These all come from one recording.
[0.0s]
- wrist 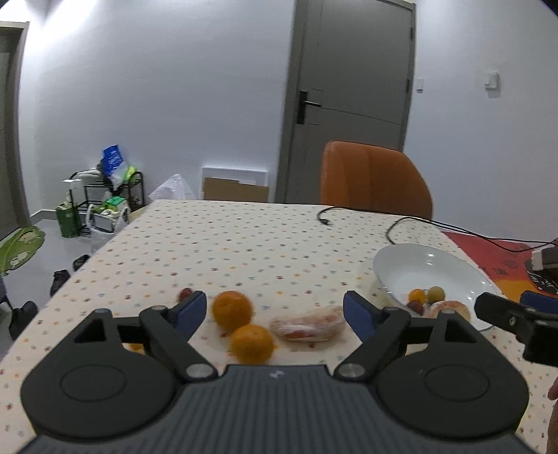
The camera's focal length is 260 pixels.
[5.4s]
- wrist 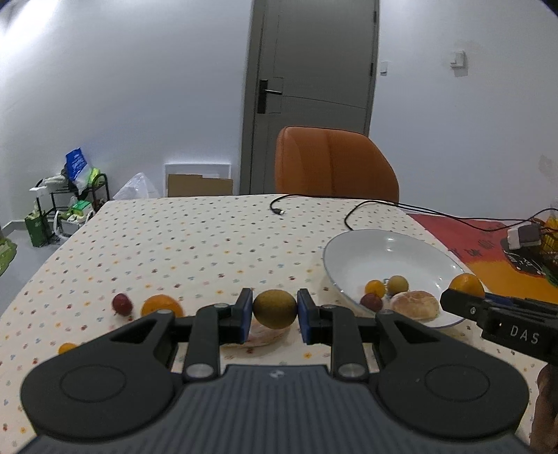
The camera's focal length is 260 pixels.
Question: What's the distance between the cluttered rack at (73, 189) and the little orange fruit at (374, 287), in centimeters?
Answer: 194.0

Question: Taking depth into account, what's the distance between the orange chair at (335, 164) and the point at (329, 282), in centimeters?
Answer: 54.2

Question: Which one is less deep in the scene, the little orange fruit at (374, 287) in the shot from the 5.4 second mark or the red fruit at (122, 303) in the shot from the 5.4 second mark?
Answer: red fruit

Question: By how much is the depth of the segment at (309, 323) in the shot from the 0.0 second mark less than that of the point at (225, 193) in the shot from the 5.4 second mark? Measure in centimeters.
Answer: 144.6

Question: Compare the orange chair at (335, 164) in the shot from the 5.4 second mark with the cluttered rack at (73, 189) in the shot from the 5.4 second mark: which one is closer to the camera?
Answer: orange chair

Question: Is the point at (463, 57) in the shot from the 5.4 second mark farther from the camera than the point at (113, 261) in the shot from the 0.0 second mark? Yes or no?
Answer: Yes

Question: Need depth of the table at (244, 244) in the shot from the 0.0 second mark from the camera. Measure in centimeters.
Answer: 41.5

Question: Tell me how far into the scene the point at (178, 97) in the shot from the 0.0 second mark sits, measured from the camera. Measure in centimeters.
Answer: 149.7

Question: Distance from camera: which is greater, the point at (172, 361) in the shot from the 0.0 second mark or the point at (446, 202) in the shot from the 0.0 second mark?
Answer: point at (446, 202) in the shot from the 0.0 second mark

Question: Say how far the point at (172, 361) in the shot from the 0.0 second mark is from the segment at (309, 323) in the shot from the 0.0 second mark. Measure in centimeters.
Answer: 20.3

